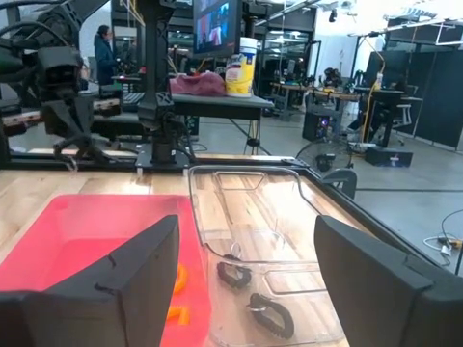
**Looking at the fingertips, which is closer: the red tray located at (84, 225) or the black spring keychain located at (259, 304)?**
black spring keychain

